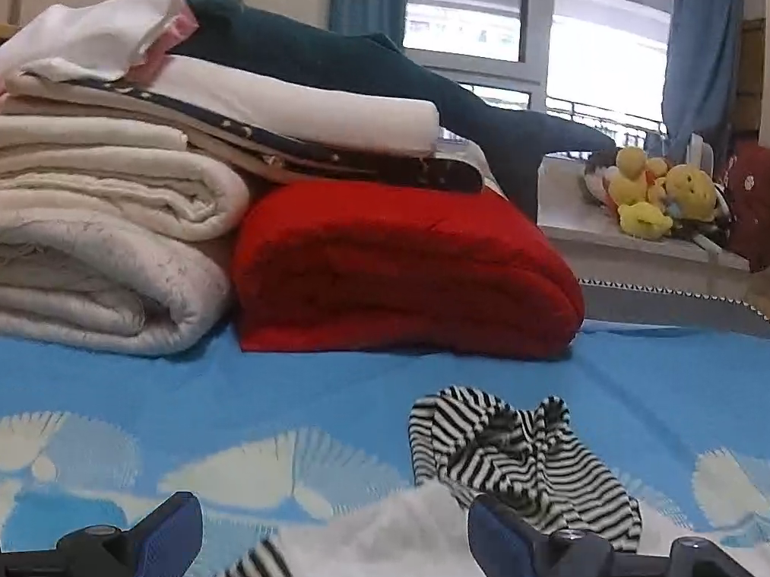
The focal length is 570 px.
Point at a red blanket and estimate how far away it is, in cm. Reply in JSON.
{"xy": [337, 264], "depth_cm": 82.0}
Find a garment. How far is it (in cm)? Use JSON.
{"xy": [106, 38], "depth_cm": 75.9}
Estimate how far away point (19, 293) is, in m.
0.831
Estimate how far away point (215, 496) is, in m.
0.544
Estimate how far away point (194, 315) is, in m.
0.815
